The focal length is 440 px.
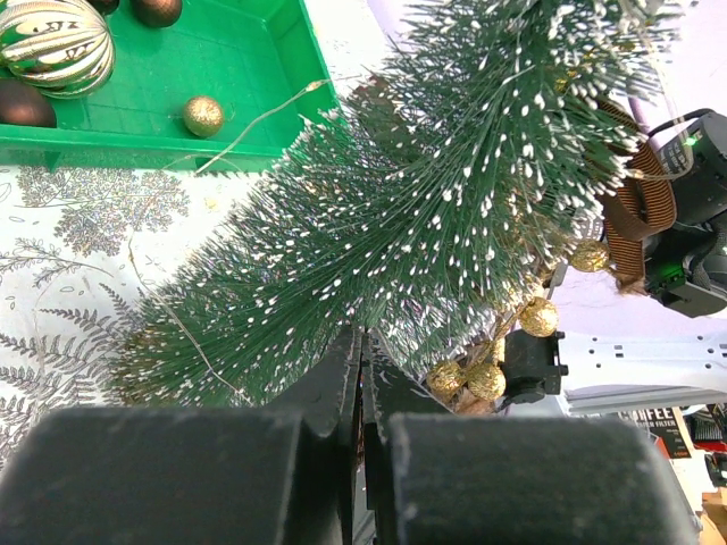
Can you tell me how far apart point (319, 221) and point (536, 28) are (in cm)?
9.5

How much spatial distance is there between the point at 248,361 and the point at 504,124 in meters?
0.135

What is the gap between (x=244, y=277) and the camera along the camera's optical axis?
0.608 feet

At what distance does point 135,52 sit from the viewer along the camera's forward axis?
0.420m

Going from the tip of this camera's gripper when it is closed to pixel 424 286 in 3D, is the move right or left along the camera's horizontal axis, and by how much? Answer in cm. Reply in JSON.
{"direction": "right", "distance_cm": 2.4}

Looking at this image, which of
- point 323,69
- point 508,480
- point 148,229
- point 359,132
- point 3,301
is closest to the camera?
point 508,480

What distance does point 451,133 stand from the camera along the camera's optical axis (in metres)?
0.148

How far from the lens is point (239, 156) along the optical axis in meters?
0.404

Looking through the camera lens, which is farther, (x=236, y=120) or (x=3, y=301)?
(x=236, y=120)

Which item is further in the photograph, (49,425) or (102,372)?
(102,372)

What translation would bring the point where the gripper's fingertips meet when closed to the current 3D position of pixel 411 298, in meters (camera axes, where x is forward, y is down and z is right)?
(0.015, -0.011, 0.019)

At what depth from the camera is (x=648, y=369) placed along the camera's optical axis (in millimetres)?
511

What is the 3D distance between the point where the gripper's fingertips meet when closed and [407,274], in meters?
0.029

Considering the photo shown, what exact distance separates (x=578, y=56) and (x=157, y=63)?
0.432 metres

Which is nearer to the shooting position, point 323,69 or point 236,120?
point 236,120

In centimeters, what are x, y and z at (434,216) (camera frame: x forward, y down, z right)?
(15.2, -2.1, 2.4)

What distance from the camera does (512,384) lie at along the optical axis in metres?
0.557

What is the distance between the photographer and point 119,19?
0.418 m

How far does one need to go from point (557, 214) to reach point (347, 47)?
663 millimetres

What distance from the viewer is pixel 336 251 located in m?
0.167

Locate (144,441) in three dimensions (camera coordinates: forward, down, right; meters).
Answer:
(0.032, 0.012, -0.016)

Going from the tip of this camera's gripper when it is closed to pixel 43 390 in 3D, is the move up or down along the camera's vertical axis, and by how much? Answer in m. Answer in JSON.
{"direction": "down", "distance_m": 0.057}

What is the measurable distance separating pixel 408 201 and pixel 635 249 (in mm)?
236

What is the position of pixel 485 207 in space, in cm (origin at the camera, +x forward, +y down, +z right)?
(15.0, -2.4, 4.1)

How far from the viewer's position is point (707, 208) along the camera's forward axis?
27.7 centimetres

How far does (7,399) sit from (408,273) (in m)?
0.283

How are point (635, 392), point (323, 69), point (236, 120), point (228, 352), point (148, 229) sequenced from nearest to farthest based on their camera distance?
point (228, 352), point (148, 229), point (236, 120), point (323, 69), point (635, 392)
